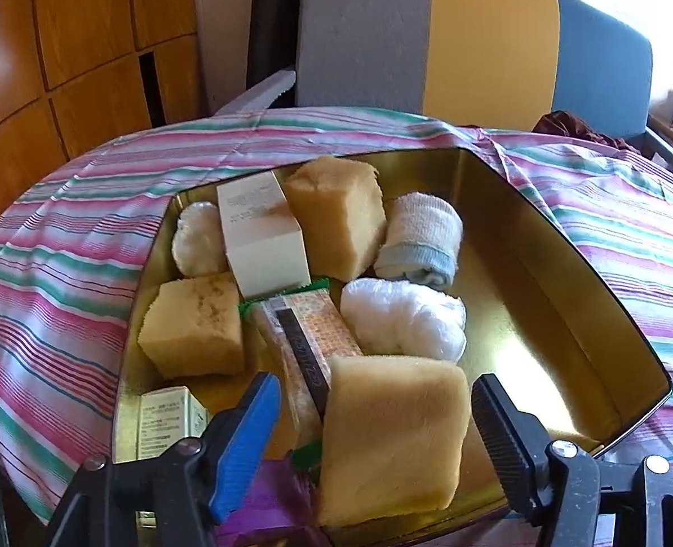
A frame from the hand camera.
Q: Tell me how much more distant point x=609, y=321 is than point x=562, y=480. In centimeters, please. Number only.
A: 10.6
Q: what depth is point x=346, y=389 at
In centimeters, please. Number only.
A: 12.1
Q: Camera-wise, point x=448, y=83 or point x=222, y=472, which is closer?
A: point x=222, y=472
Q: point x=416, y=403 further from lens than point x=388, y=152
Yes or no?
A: No.
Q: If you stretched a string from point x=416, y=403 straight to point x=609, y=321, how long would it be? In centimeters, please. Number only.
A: 14.4
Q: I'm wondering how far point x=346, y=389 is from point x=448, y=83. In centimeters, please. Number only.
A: 95.7
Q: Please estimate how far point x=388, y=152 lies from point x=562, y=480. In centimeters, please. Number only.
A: 28.7
